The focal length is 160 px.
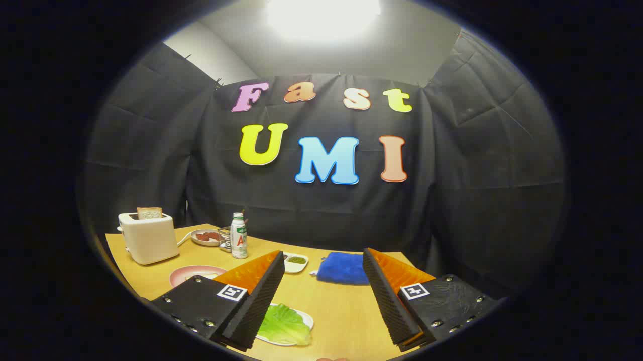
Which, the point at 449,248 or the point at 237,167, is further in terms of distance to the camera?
the point at 237,167

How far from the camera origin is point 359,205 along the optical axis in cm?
86.1

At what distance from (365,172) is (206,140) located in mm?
1120

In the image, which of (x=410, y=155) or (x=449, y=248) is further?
(x=410, y=155)

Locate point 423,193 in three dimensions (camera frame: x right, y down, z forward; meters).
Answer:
(0.558, 0.042, 0.833)

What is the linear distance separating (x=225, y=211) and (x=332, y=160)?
0.752 metres

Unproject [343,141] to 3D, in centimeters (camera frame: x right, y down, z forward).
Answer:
(10.0, -29.8, 90.6)

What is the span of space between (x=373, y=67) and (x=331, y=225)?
57.87 inches

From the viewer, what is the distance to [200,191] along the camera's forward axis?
89.7 centimetres

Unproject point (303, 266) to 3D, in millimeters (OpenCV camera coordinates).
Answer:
(-80, 323, 516)

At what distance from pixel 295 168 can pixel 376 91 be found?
846 millimetres

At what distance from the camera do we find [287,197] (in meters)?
0.891

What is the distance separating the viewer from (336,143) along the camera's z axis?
2.983 feet

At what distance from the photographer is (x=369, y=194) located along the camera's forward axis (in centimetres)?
86.6

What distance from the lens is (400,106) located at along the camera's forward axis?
90.3cm

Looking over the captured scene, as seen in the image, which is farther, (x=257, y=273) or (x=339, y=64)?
(x=339, y=64)

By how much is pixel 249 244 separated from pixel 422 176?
3.329 ft

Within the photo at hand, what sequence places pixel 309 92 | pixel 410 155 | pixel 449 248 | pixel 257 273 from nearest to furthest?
pixel 257 273, pixel 449 248, pixel 410 155, pixel 309 92

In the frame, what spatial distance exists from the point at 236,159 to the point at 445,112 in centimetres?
136.2

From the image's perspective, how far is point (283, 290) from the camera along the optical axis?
1.210 feet

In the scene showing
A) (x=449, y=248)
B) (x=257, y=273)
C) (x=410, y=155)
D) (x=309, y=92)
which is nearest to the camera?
(x=257, y=273)

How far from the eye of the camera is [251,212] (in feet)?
2.903

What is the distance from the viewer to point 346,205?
0.873m
